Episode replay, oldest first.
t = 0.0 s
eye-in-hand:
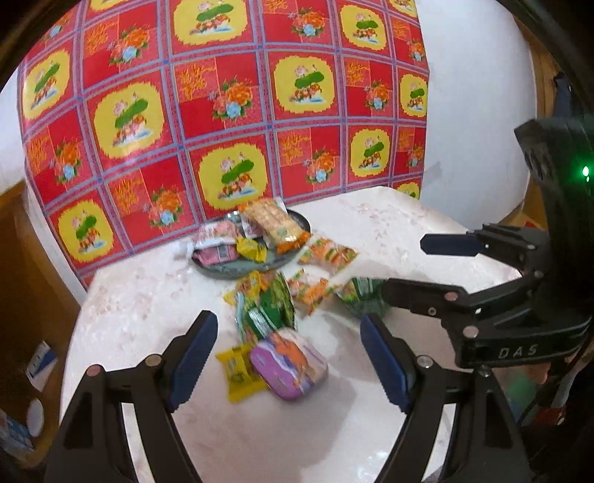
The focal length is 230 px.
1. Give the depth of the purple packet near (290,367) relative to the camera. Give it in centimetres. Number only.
15.9
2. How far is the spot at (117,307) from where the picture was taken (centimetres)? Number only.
23.9
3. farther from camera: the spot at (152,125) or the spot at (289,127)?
spot at (289,127)
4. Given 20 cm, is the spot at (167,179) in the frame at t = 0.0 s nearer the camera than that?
no
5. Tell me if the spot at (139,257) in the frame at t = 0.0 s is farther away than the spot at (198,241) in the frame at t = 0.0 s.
yes
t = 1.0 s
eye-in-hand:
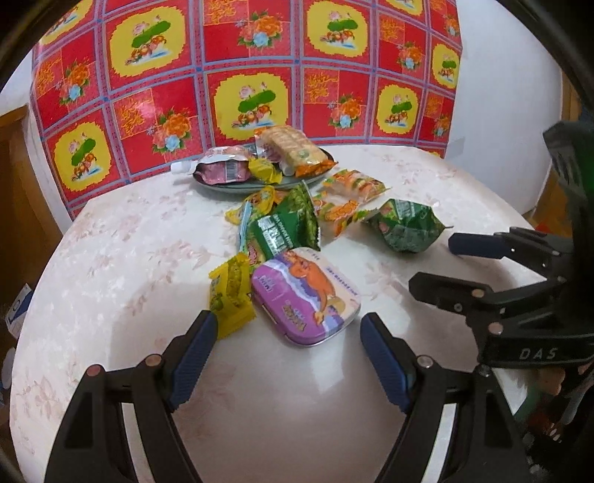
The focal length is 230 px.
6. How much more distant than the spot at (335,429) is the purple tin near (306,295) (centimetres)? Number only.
3.8
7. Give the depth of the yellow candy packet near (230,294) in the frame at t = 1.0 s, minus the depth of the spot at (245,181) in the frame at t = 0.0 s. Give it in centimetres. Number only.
-25.4
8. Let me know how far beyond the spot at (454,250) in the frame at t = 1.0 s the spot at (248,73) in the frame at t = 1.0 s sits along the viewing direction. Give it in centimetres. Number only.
9.4
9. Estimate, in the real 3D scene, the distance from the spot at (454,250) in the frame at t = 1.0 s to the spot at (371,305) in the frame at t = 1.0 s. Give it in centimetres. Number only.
10.4
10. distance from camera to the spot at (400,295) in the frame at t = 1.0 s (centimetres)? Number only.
13.4
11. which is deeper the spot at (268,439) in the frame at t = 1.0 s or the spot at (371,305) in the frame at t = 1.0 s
spot at (371,305) in the frame at t = 1.0 s
